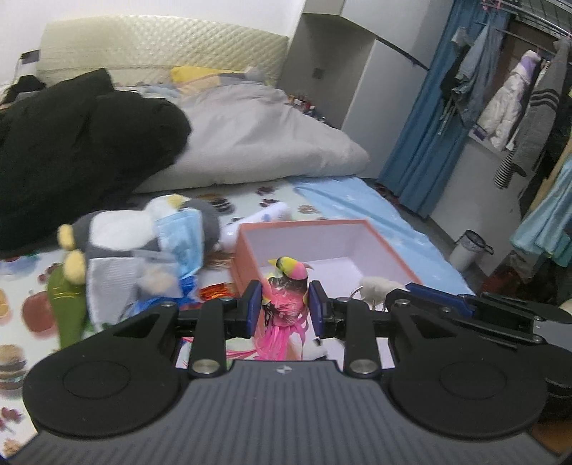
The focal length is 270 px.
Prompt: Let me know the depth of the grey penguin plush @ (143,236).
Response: Maybe 41 centimetres.

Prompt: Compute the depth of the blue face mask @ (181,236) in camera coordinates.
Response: Its depth is about 43 centimetres.

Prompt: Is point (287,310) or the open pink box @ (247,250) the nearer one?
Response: Point (287,310) is the nearer one.

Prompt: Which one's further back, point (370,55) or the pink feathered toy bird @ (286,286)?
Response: Point (370,55) is the farther one.

